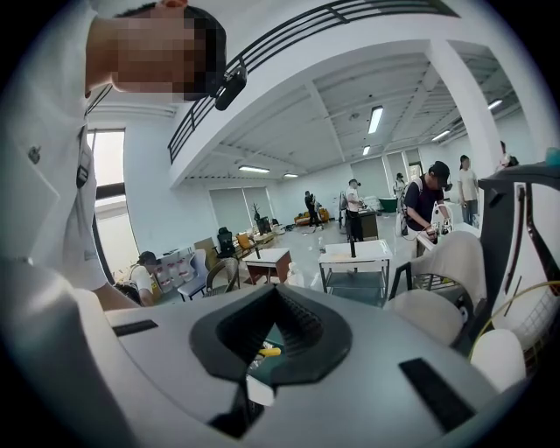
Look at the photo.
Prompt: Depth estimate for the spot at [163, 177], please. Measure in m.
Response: 2.86

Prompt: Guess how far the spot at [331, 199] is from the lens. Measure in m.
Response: 5.21

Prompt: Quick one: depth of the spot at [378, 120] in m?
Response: 1.77

